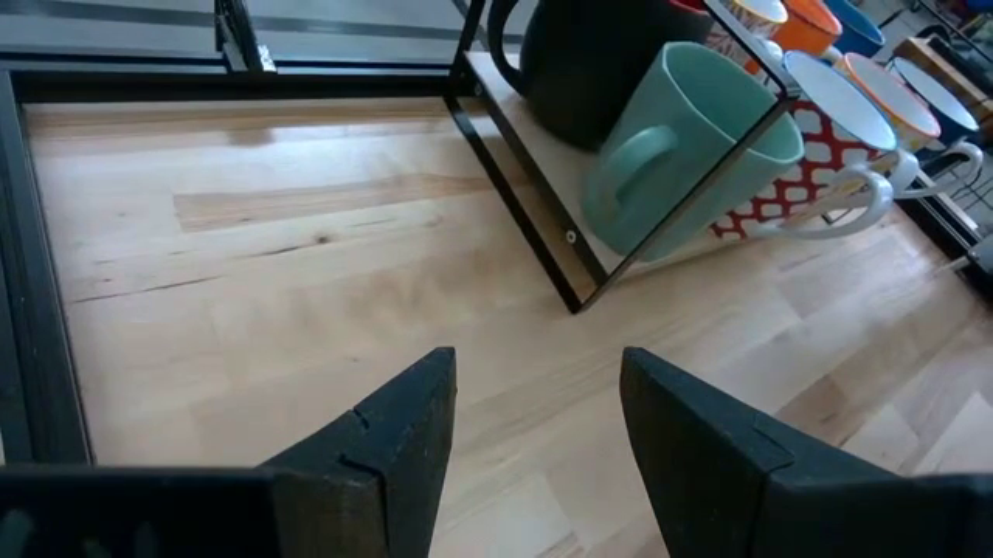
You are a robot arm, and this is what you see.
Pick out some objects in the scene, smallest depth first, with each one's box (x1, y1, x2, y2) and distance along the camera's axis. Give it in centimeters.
1. red patterned mug: [711, 51, 919, 240], 26.8 cm
2. light green mug: [582, 42, 804, 260], 28.0 cm
3. black mug: [487, 0, 714, 150], 29.3 cm

